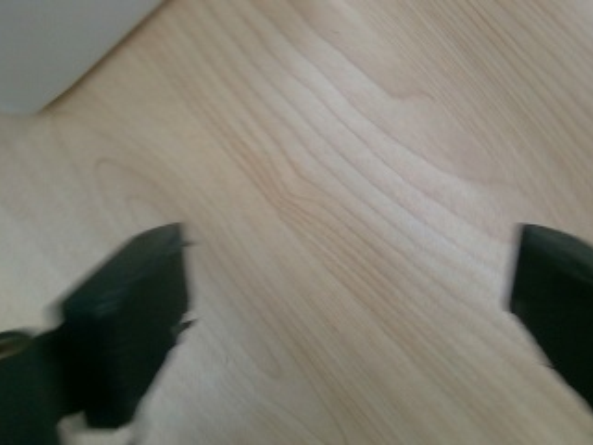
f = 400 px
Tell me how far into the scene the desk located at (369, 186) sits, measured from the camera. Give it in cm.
17.5

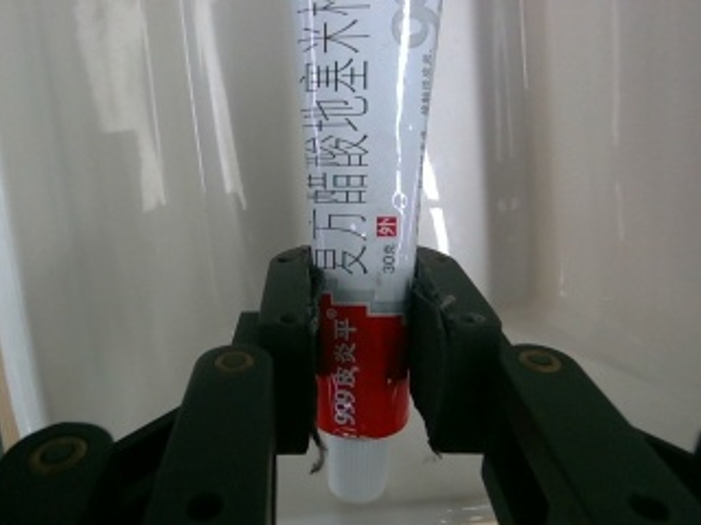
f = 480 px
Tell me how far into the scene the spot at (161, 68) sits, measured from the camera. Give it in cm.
20.3

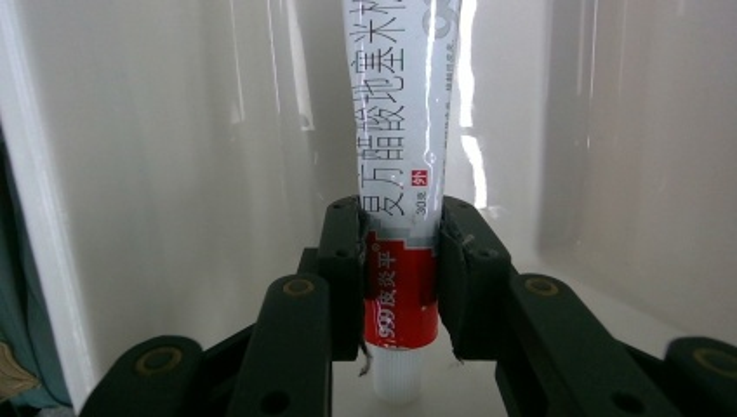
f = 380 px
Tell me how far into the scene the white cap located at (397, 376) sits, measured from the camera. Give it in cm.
11.0

